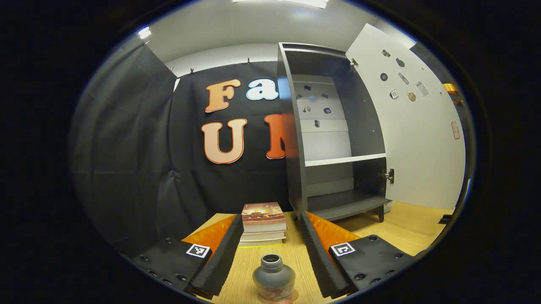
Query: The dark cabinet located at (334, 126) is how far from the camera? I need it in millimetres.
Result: 660 mm
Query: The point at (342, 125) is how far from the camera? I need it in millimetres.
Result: 660 mm
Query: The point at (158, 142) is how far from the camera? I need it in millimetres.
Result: 659 mm
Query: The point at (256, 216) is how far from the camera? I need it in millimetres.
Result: 465 mm
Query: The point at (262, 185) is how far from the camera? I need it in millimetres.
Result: 773 mm
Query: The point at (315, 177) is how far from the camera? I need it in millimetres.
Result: 618 mm
